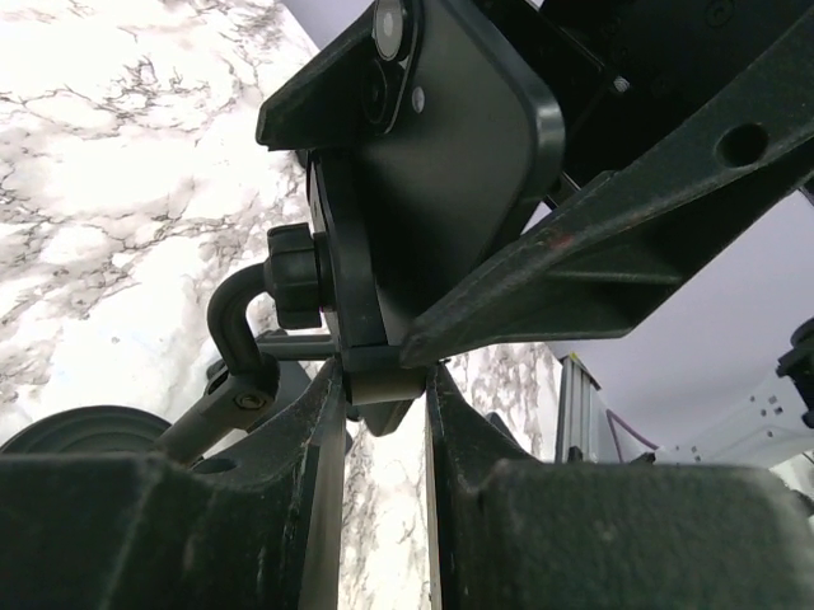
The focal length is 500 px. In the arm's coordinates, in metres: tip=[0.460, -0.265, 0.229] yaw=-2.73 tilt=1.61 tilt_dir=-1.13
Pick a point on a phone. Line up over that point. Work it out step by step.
Phone: at (445, 167)
Where the gripper would land: (389, 373)
Gap right in the picture ≈ -0.034 m (as if seen from straight overhead; perspective puts the point's pixel right of the landing spot)
Gap up in the picture ≈ 0.012 m
Picture right, in the arm's axes = (cos(yaw), sin(yaw)) = (cos(-2.73), sin(-2.73)) = (-0.916, -0.400)
Picture up, in the arm's axes = (-sin(yaw), cos(yaw)) = (0.400, -0.916)
Move = gap right · picture right + gap up · picture up = -0.034 · (-0.916, -0.400) + 0.012 · (0.400, -0.916) = (0.036, 0.003) m
Target = tip + move = (0.460, -0.265) + (0.036, 0.003) = (0.496, -0.262) m
Length of the move = √(0.036² + 0.003²) = 0.036 m
Lined up to begin with (within 0.02 m)? 0.036 ≥ 0.02, so no
